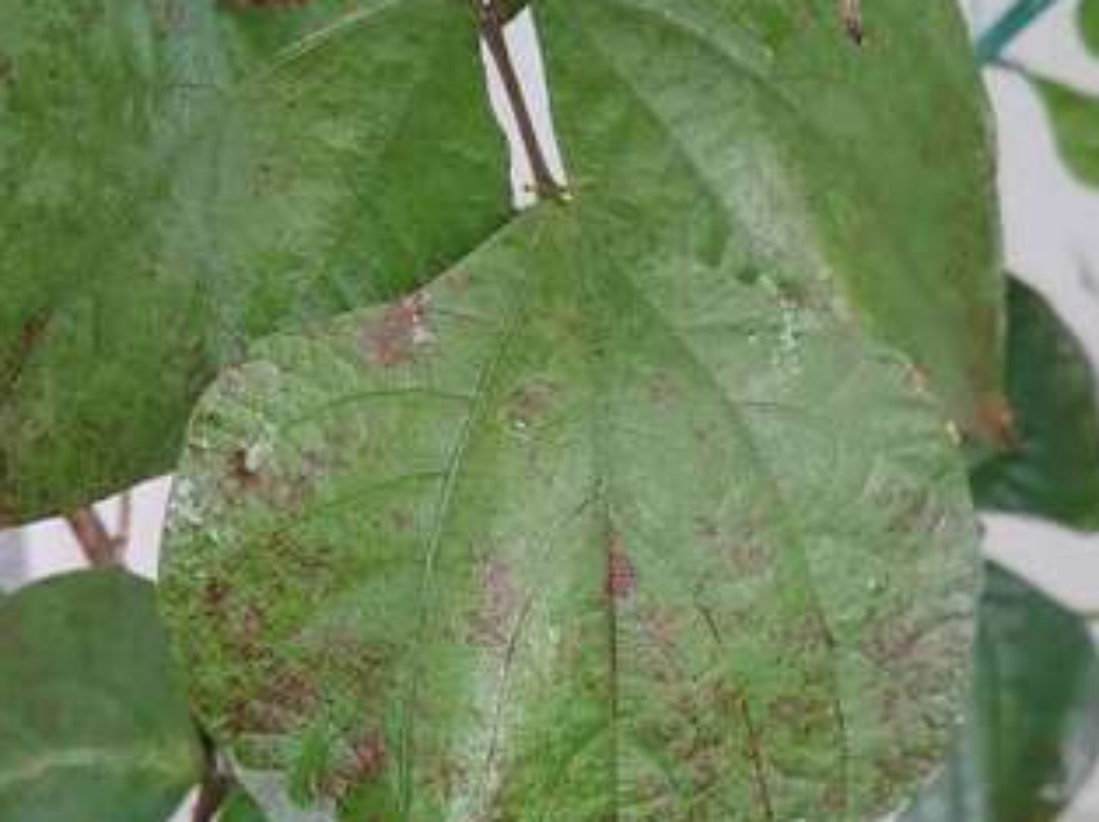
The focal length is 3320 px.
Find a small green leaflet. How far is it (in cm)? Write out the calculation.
Location: (575, 599)
Endpoints: (169, 543), (967, 662)
Span in the image = √((967 - 169)² + (662 - 543)²) = 807 px
True span ≈ 9.3 cm
Depth = focal length · true span / span in the image = 3320 · 9.3 / 807 = 38.3 cm
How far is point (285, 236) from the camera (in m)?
0.398
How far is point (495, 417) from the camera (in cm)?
38.6
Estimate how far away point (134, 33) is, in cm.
39.1
